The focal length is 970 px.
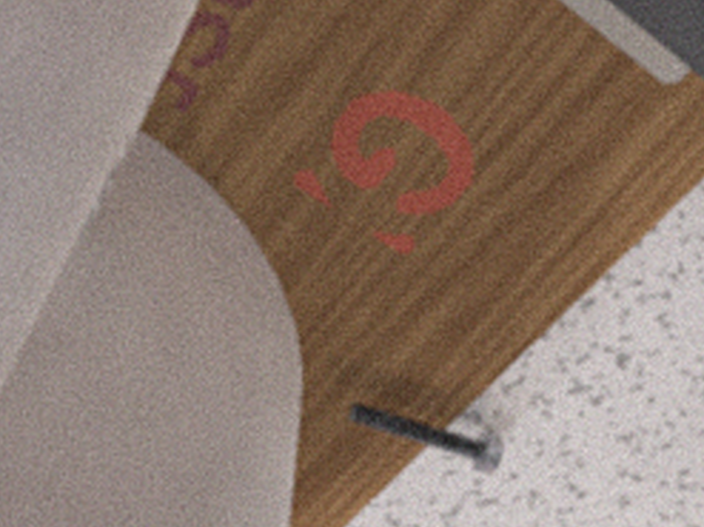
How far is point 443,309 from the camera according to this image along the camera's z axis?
0.417ft

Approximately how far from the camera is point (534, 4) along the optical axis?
0.349 ft

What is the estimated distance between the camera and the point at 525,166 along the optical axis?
0.12m

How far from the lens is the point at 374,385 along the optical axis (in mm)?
134

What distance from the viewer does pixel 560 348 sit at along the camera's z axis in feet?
0.43

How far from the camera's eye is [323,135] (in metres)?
0.12

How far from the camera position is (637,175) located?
11.7 cm

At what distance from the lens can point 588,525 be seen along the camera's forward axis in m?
0.15

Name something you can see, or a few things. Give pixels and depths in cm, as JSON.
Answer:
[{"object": "bolt", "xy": [434, 437], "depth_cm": 13.4}]
